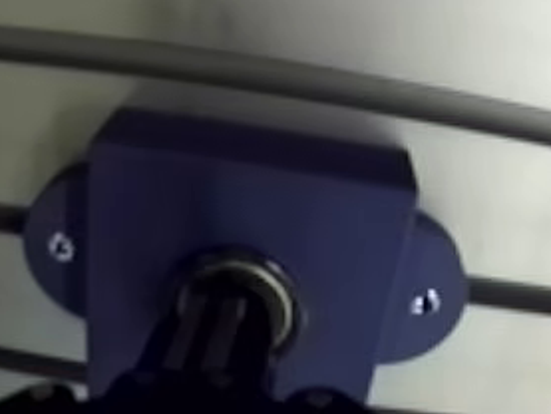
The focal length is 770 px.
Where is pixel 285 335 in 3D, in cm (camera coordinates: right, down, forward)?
(0.2, 3.1, 18.1)

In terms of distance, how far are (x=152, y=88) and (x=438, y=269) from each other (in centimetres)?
8.6

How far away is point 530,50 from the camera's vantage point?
0.176 meters

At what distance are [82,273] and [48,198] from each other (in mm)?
23

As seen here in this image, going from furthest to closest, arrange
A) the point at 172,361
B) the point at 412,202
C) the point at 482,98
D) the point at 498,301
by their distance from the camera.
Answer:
the point at 498,301 > the point at 482,98 > the point at 412,202 > the point at 172,361

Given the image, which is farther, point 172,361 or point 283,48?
point 283,48

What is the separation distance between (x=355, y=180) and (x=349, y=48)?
0.034 meters

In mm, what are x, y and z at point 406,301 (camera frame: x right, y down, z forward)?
(34, 25, 196)

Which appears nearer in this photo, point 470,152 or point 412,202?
point 412,202

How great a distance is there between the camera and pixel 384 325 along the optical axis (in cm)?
18.2

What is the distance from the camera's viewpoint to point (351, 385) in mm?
190

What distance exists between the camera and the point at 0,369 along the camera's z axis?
23.0 cm

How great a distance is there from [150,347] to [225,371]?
2.7 centimetres

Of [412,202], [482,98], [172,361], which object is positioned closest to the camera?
[172,361]

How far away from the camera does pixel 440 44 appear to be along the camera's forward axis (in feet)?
0.583

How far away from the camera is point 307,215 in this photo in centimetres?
17.1

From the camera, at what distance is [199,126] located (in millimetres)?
182

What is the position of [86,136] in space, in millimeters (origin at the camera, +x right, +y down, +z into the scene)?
(-50, -19, 195)

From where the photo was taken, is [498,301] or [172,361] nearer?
[172,361]

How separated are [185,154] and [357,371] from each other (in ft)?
0.226

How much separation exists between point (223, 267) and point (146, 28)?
0.061m

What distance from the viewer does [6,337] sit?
0.224 metres

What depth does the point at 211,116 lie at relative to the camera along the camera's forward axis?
191mm
